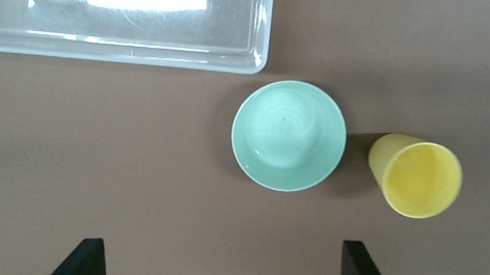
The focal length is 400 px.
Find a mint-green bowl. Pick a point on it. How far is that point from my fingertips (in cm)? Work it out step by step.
Where the fingertips would meet: pixel (223, 264), depth ~ 16.4 cm
Mint-green bowl: pixel (290, 128), depth ~ 46.6 cm
Ahead = object depth - fingertip depth = 46.6 - 16.4 = 30.2 cm
Right of the fingertips ~ 5.9 cm
Down from the fingertips ~ -4.4 cm
Straight-line distance = sqrt(ahead**2 + right**2 + down**2) = sqrt(30.2**2 + 5.9**2 + (-4.4)**2) = 31.1 cm
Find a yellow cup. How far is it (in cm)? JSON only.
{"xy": [416, 172], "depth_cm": 45.3}
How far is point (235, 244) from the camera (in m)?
0.492
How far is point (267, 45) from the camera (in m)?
0.359
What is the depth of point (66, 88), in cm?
45.6
